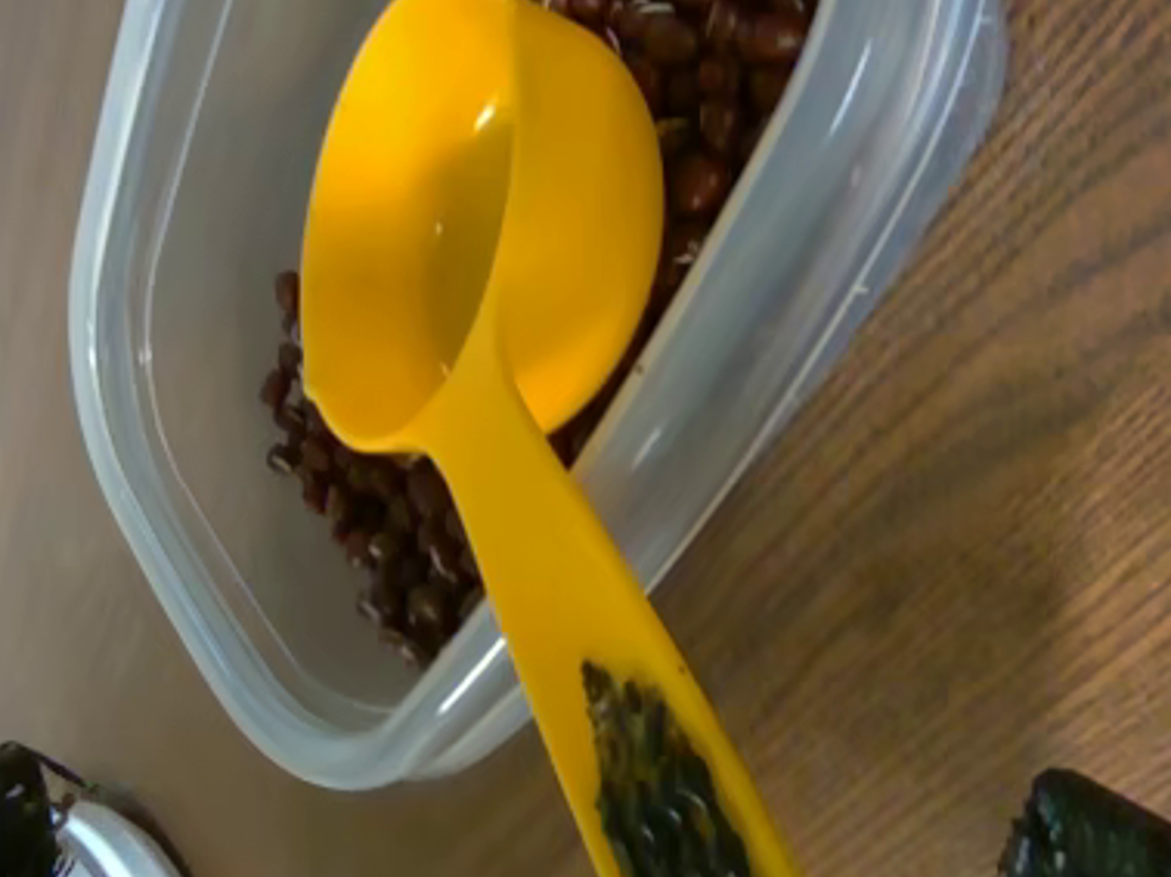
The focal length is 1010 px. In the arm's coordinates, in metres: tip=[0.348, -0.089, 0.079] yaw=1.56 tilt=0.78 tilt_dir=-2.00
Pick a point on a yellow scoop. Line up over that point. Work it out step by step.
Yellow scoop: pixel (466, 218)
Going straight down, the gripper lands at: (577, 794)
Gap right in the image ≈ -0.055 m
Gap up in the image ≈ 0.060 m
Image right, in the arm's axes = (cos(yaw), sin(yaw)) = (cos(1.56), sin(1.56)) = (0.011, 1.000)
Image up, in the arm's axes = (-sin(yaw), cos(yaw)) = (-1.000, 0.011)
Move = gap right * image right + gap up * image up = -0.055 * (0.011, 1.000) + 0.060 * (-1.000, 0.011) = (-0.061, -0.054) m
New position = tip + move = (0.348, -0.089) + (-0.061, -0.054) = (0.287, -0.143) m
Length of the move = sqrt((-0.061)^2 + (-0.054)^2) = 0.081 m
Lined up to begin with (within 0.02 m)? 0.081 >= 0.02, so no
